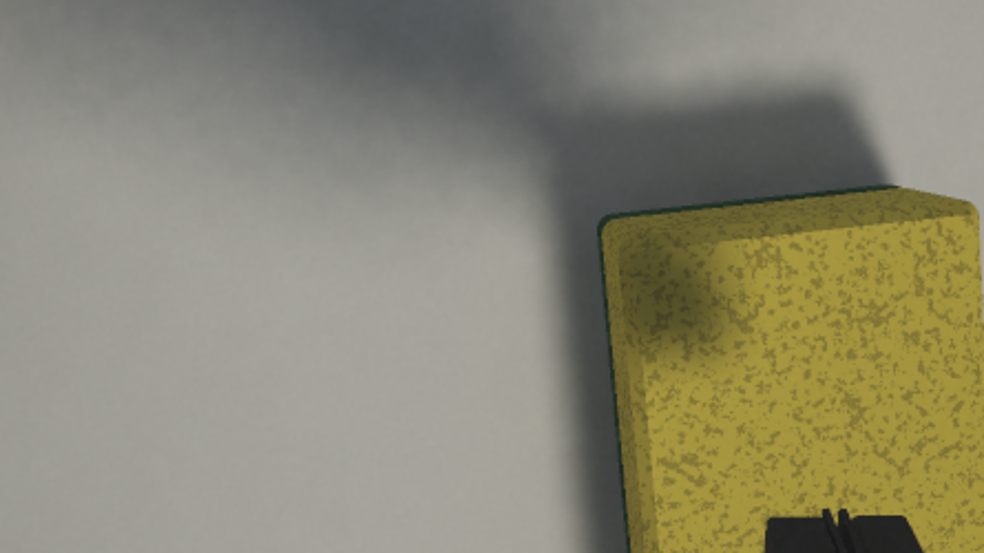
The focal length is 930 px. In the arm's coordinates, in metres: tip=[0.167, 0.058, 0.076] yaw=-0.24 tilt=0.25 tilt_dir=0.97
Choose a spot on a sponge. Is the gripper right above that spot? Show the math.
Sponge: at (788, 419)
Where the gripper would land: (755, 449)
Offset right in the picture ≈ 0.005 m
Offset up in the picture ≈ 0.004 m
Picture right, in the arm's axes = (cos(yaw), sin(yaw)) = (cos(-0.24), sin(-0.24)) = (0.971, -0.238)
Picture up, in the arm's axes = (-sin(yaw), cos(yaw)) = (0.238, 0.971)
Move = offset right * picture right + offset up * picture up = 0.005 * (0.971, -0.238) + 0.004 * (0.238, 0.971) = (0.006, 0.003) m
New position = tip + move = (0.167, 0.058) + (0.006, 0.003) = (0.173, 0.061) m
Distance to move = sqrt(0.006^2 + 0.003^2) = 0.007 m
Lined up (within 0.02 m)? 0.007 < 0.02, so yes
